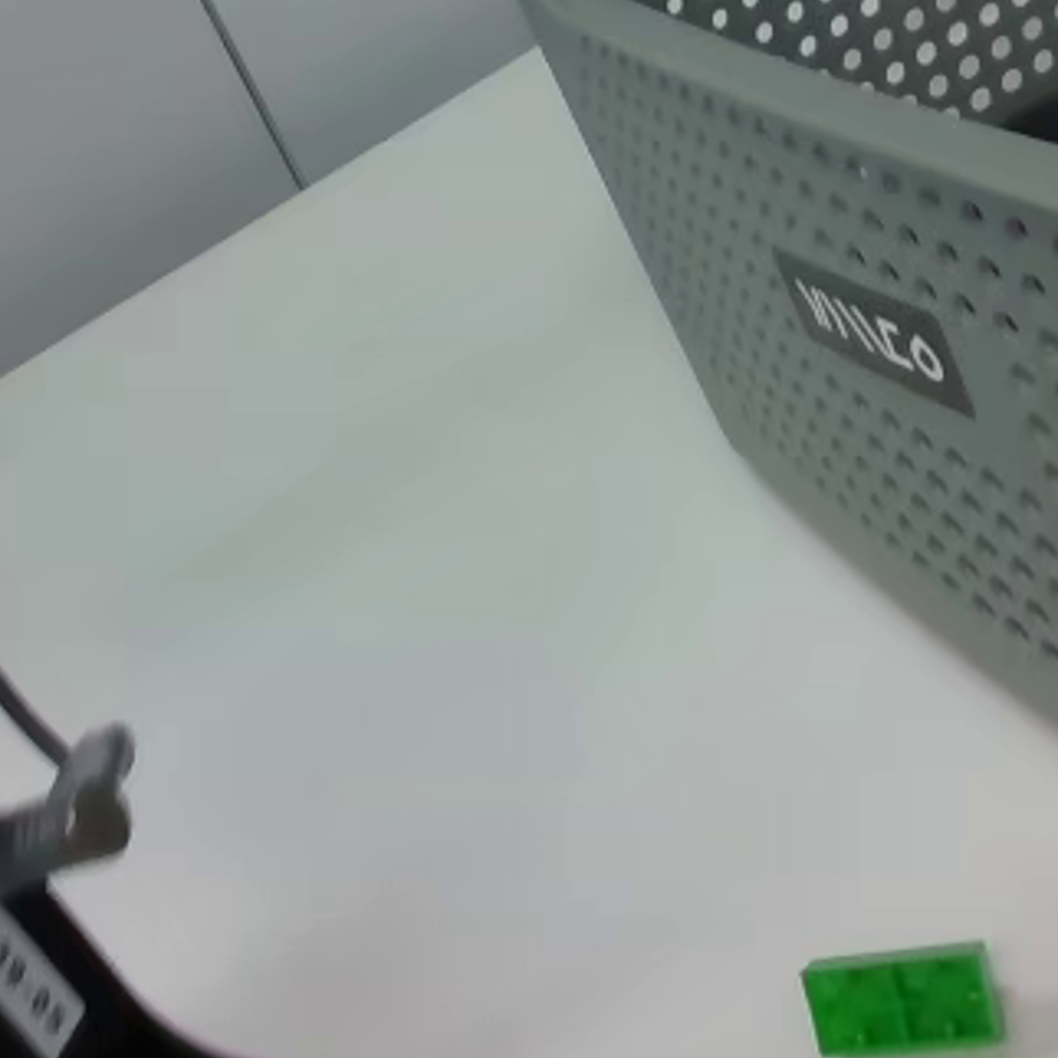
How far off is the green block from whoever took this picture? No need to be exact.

roughly 36cm

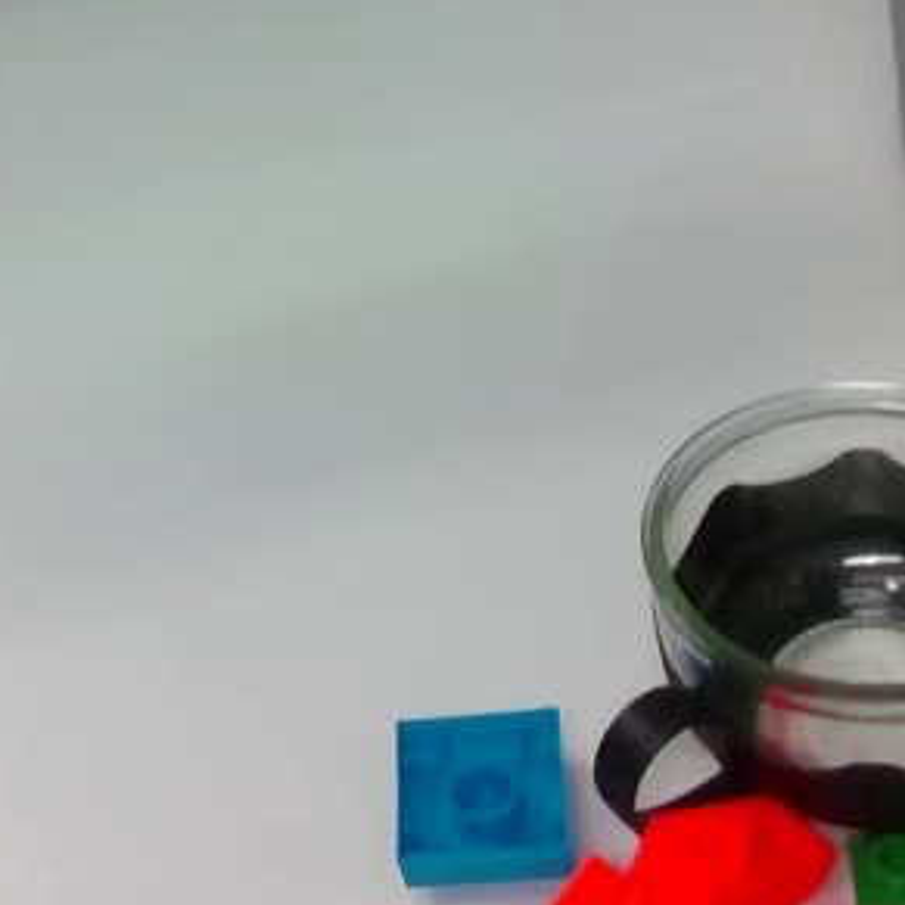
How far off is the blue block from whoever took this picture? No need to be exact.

roughly 35cm

